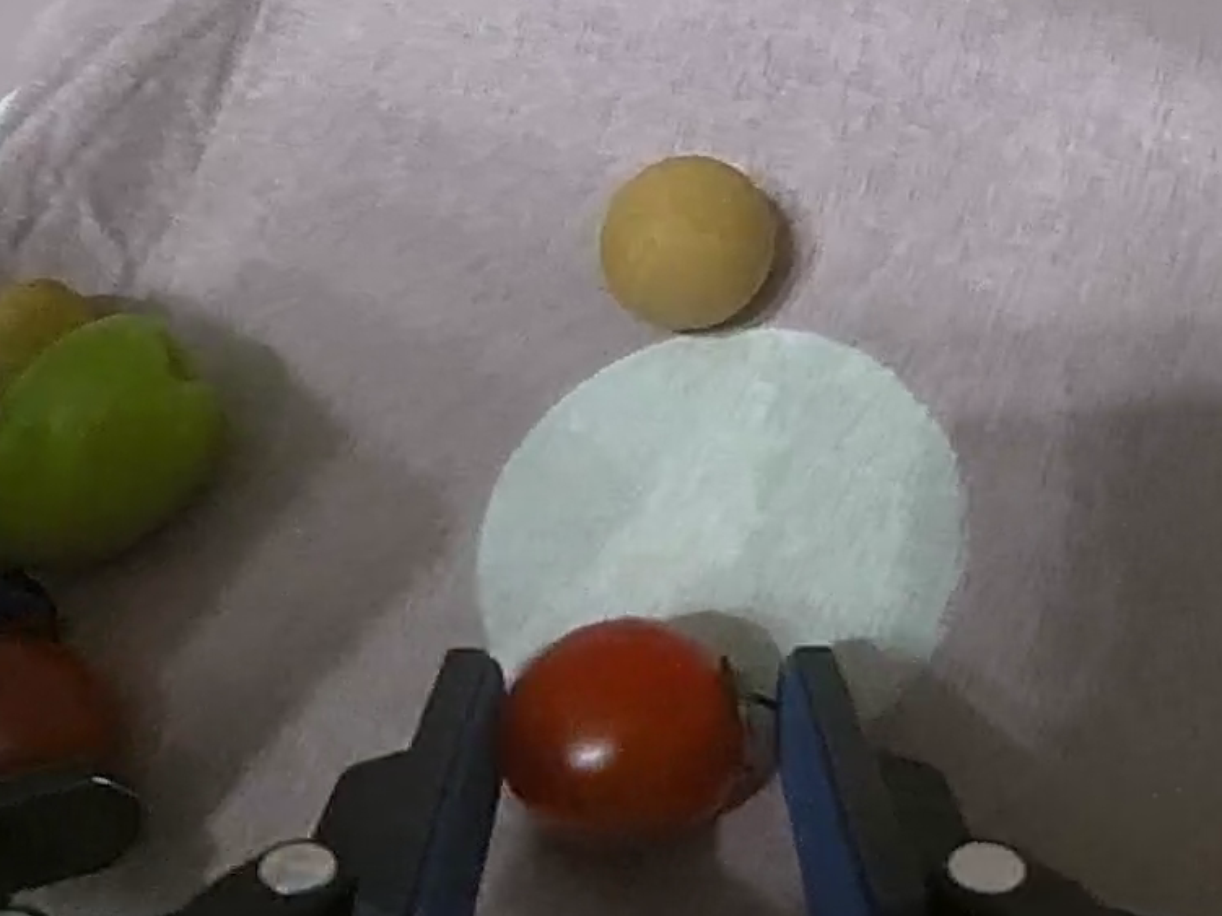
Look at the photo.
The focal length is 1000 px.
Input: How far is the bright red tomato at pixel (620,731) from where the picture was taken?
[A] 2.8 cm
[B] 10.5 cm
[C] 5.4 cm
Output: B
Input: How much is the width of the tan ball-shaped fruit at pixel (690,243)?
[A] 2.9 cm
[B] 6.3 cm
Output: A
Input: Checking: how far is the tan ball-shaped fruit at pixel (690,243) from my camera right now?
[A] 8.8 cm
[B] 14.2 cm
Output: B
